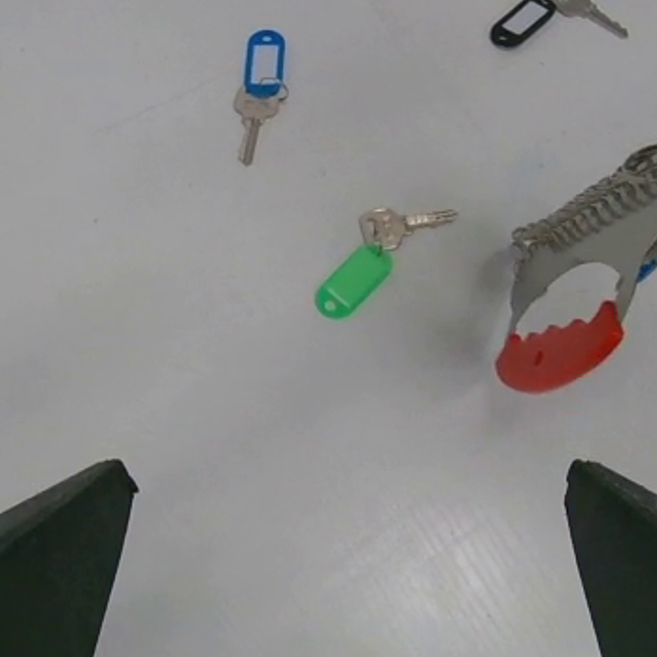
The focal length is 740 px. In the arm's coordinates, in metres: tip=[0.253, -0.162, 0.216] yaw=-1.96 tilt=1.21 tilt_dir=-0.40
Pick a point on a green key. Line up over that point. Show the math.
Green key: pixel (363, 272)
Where the gripper would land: (335, 570)
Error right in the image ≈ 0.013 m
Error up in the image ≈ 0.151 m
Image right, in the arm's axes = (cos(yaw), sin(yaw)) = (cos(-1.96), sin(-1.96)) = (-0.379, -0.925)
Image up, in the arm's axes = (-sin(yaw), cos(yaw)) = (0.925, -0.379)
Move = error right × image right + error up × image up = 0.013 × (-0.379, -0.925) + 0.151 × (0.925, -0.379) = (0.135, -0.069) m
New position = tip + move = (0.253, -0.162) + (0.135, -0.069) = (0.388, -0.231) m
Length of the move = √(0.135² + (-0.069)²) = 0.152 m
Lined up before the move (within 0.02 m)? 0.152 ≥ 0.02, so no
